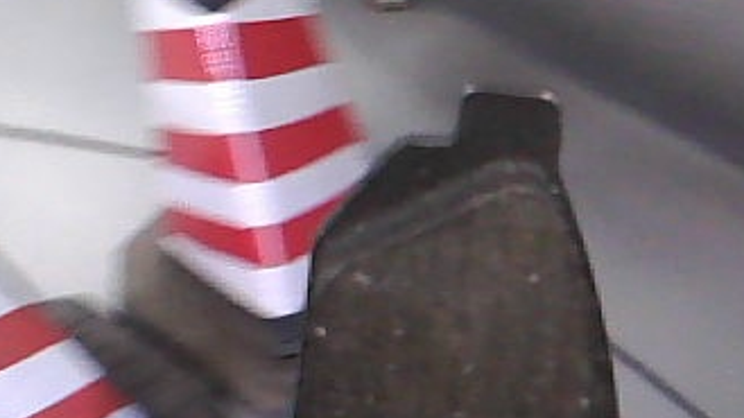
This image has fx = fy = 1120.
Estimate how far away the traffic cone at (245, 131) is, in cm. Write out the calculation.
Real span ≈ 21.8 cm
Opposite edges: (158, 131), (362, 133)
Span in the image = √((362 − 158)² + (133 − 131)²) = 204 px
Distance = focal length × real span ÷ span in the image = 1120 × 21.8 ÷ 204 = 119.7 cm
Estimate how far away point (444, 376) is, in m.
0.127
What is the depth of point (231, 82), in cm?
110.6
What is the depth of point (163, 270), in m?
1.478
